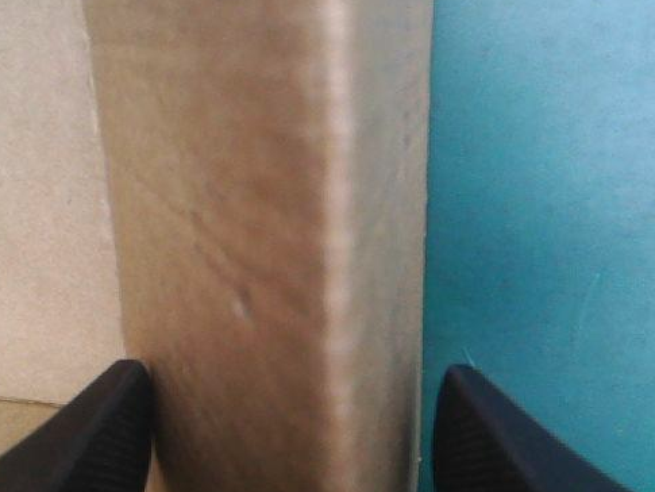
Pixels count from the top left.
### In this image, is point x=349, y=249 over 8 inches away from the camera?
no

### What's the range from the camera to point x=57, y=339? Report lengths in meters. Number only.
0.187

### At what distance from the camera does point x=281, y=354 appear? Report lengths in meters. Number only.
0.085

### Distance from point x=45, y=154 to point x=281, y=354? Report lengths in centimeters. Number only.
11.8

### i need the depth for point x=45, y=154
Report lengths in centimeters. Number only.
17.3

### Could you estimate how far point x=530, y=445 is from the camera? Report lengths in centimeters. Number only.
9.3

